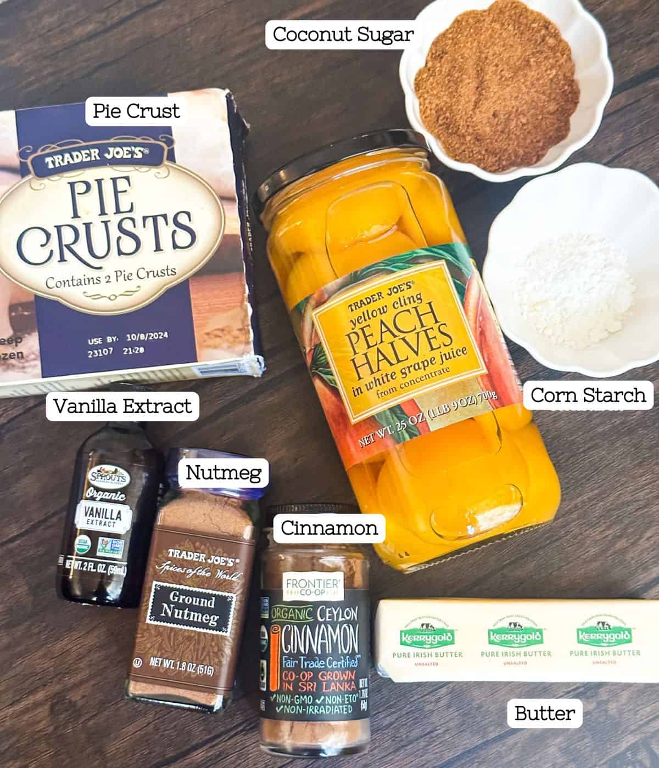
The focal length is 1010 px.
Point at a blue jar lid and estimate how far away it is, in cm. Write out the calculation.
Pixel: (208, 454)
Edge pixels: (167, 455), (263, 493)
Size in pixels = sqrt((263 - 167)^2 + (493 - 455)^2) = 103 px
Physical size ≈ 4.3 cm
Depth = focal length * physical size / size in pixels = 1010 * 4.3 / 103 = 42.2 cm
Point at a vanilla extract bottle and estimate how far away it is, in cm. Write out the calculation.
Pixel: (109, 517)
Edge pixels: (94, 604), (126, 422)
Size in pixels = sqrt((126 - 94)^2 + (604 - 422)^2) = 185 px
Physical size ≈ 7.8 cm
Depth = focal length * physical size / size in pixels = 1010 * 7.8 / 185 = 42.6 cm
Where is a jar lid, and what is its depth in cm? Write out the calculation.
Pixel: (334, 157)
Edge pixels: (257, 190), (415, 131)
Size in pixels = sqrt((415 - 257)^2 + (190 - 131)^2) = 169 px
Physical size ≈ 6.8 cm
Depth = focal length * physical size / size in pixels = 1010 * 6.8 / 169 = 40.6 cm
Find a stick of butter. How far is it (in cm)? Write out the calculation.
Pixel: (518, 639)
Edge pixels: (374, 639), (658, 643)
Size in pixels = sqrt((658 - 374)^2 + (643 - 639)^2) = 284 px
Physical size ≈ 12.1 cm
Depth = focal length * physical size / size in pixels = 1010 * 12.1 / 284 = 43.0 cm
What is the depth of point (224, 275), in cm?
41.7
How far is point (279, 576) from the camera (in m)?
0.420
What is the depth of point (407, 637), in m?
0.430
